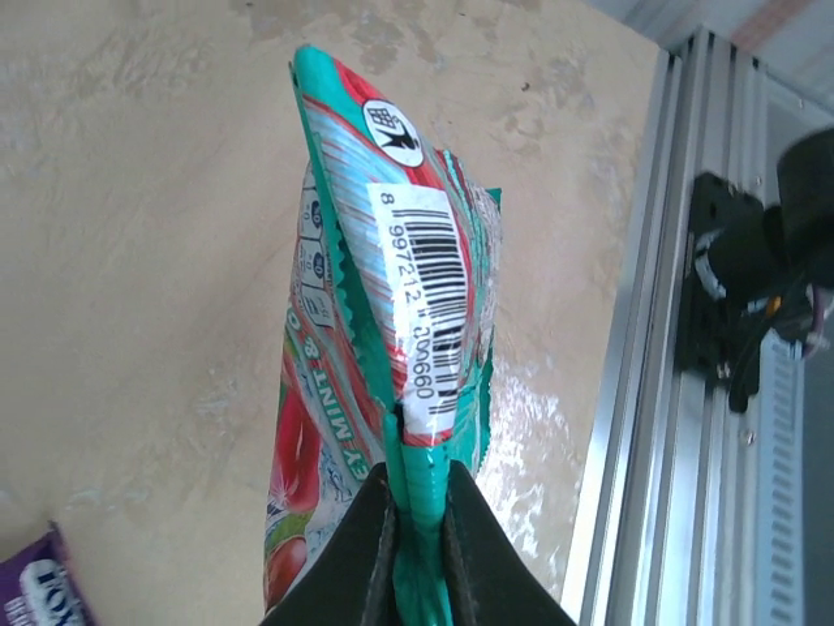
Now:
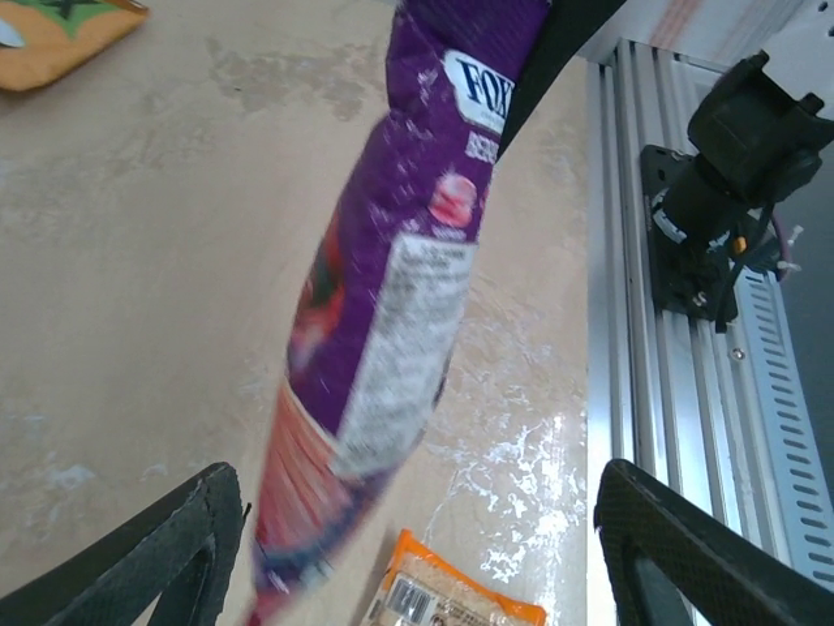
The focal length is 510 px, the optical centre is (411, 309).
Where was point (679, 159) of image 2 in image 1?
[735, 196]
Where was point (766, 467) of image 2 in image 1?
[749, 569]
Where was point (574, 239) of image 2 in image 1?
[605, 272]
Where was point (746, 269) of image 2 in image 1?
[773, 333]
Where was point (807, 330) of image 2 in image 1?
[820, 418]
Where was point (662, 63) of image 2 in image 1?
[738, 68]
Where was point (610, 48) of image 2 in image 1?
[685, 35]
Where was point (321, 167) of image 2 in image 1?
hidden
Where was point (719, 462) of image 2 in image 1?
[705, 556]
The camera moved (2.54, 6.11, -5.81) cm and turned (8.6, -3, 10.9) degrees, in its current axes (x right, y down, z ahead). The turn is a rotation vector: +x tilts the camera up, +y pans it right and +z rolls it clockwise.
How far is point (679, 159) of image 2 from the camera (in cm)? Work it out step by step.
In image 1: (735, 196)
Lens distortion: small
With the camera's turn undone = (735, 196) rotated by (-8.6, 3, -10.9) degrees = (742, 210)
Disparity in x = 742 - 679 = 63 px
Pixels from centre = 742 - 411 = 331 px
Depth = (focal length * move right - pixels from centre * move ahead) / disparity = (510 * 2.54 - 331 * (-5.81)) / 63 = (1295.4 - (-1923.11)) / 63 = 3218.51 / 63 = 51.1 cm
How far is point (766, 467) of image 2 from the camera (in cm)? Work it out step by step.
In image 1: (749, 569)
Lens distortion: small
With the camera's turn undone = (749, 569) rotated by (-8.6, 3, -10.9) degrees = (878, 604)
Disparity in y = 604 - 467 = 137 px
Pixels from centre = 604 - 309 = 295 px
Depth = (focal length * move down - pixels from centre * move ahead) / disparity = (510 * 6.11 - 295 * (-5.81)) / 137 = (3116.1 - (-1713.95)) / 137 = 4830.05 / 137 = 35.3 cm
